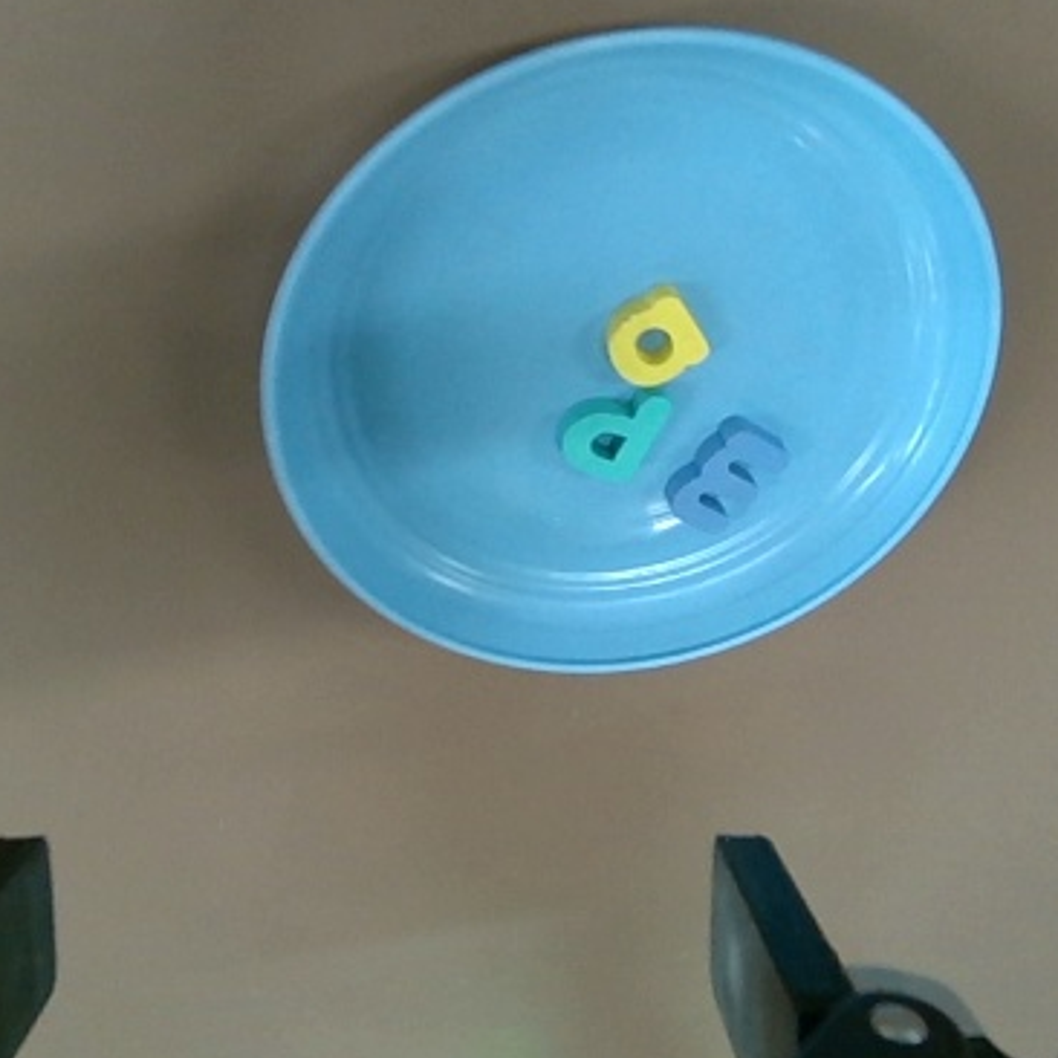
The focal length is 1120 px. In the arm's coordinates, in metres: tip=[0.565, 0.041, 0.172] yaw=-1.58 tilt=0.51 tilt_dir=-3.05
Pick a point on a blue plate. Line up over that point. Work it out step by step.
Blue plate: at (727, 166)
Going straight down, the gripper lands at: (377, 332)
Error right in the picture ≈ 0.091 m
Error up in the picture ≈ 0.041 m
Picture right, in the arm's axes = (cos(yaw), sin(yaw)) = (cos(-1.58), sin(-1.58)) = (-0.009, -1.000)
Picture up, in the arm's axes = (-sin(yaw), cos(yaw)) = (1.000, -0.009)
Move = error right · picture right + error up · picture up = 0.091 · (-0.009, -1.000) + 0.041 · (1.000, -0.009) = (0.040, -0.091) m
Goal = tip + move = (0.565, 0.041) + (0.040, -0.091) = (0.605, -0.050) m
Length of the move = √(0.040² + (-0.091)²) = 0.099 m
Lined up already (within 0.02 m)? 0.099 ≥ 0.02, so no
